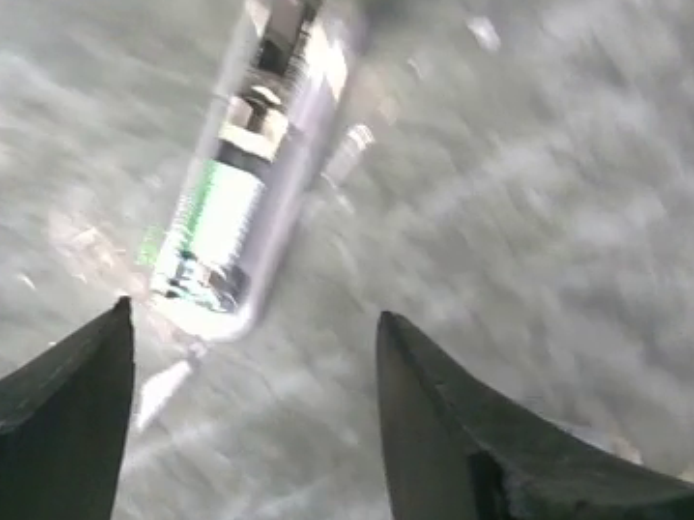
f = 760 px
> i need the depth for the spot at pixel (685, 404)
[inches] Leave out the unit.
9
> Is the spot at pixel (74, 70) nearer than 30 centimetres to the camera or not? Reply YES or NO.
YES
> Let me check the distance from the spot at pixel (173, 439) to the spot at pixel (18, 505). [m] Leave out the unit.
0.14
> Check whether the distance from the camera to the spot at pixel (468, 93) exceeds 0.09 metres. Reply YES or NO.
YES
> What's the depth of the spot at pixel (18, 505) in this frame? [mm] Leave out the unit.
85
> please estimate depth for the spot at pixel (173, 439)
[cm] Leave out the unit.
22
